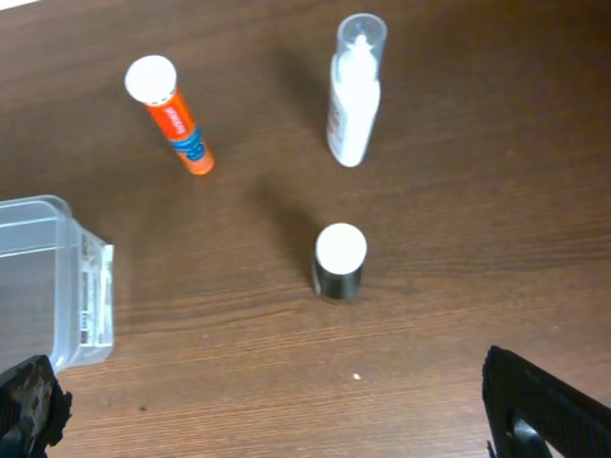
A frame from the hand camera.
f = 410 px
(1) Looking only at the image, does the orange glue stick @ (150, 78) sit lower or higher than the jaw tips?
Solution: Higher
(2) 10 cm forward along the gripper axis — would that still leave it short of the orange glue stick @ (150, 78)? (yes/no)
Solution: Yes
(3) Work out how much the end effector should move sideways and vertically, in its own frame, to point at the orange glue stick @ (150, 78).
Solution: 7.1 cm left, 4.7 cm up
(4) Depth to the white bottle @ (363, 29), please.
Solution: Approximately 26.9 cm
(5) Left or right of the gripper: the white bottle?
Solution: Right
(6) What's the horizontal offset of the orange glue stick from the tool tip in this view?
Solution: 7.1 cm left
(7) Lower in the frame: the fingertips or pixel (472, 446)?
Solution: Pixel (472, 446)
